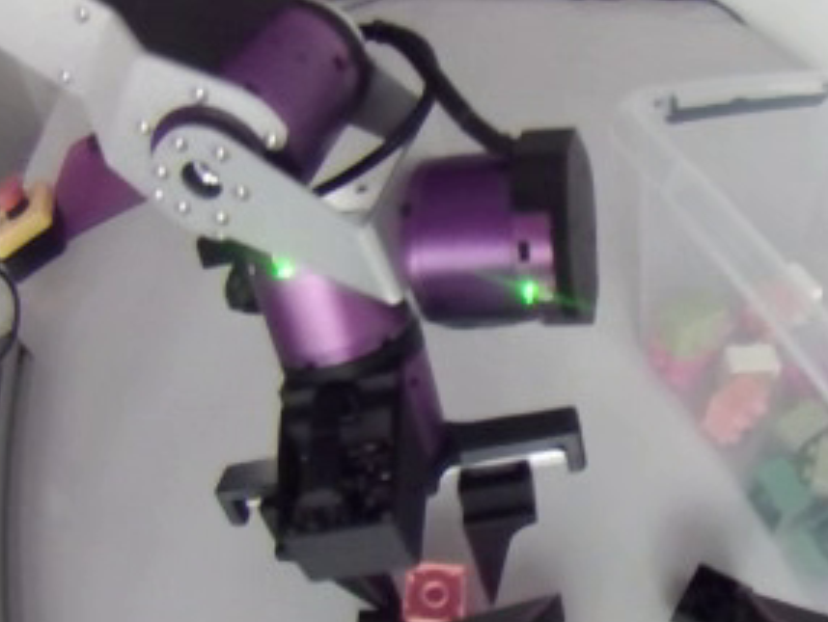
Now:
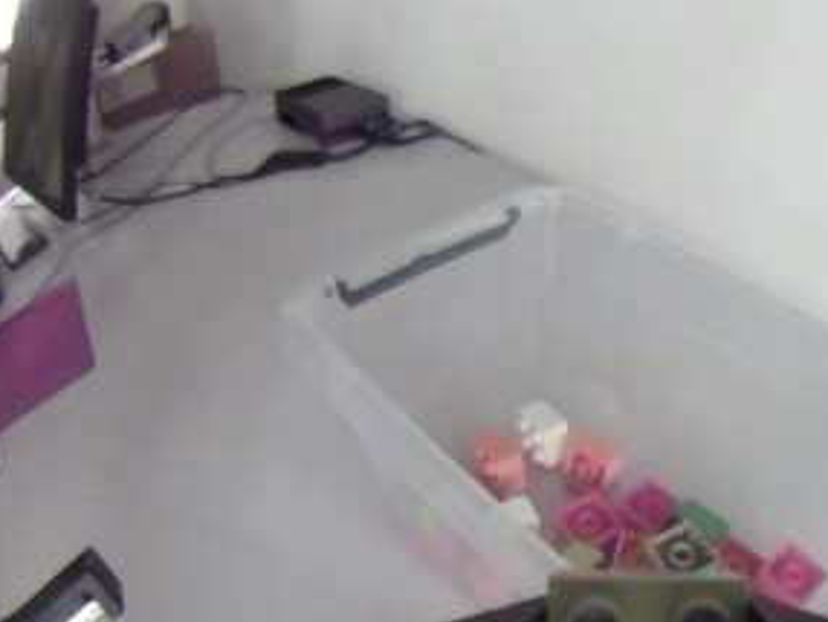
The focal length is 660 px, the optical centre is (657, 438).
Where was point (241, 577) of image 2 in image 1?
[463, 351]
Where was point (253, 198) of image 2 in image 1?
[508, 12]
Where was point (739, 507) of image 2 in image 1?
out of view
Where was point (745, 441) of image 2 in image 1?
out of view
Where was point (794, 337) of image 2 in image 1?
out of view
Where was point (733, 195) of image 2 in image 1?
out of view
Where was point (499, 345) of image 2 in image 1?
[779, 202]
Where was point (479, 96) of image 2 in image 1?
out of view
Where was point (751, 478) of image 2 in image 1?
out of view
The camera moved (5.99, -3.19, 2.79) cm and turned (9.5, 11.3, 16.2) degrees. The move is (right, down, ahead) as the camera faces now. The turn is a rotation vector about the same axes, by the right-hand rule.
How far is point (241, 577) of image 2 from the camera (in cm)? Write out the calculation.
Match in image 1: (463, 351)
Lens distortion: too large to triangulate
Depth ≈ 35.7 cm
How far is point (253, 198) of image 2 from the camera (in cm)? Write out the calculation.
Match in image 1: (508, 12)
Lens distortion: too large to triangulate
Depth ≈ 70.6 cm
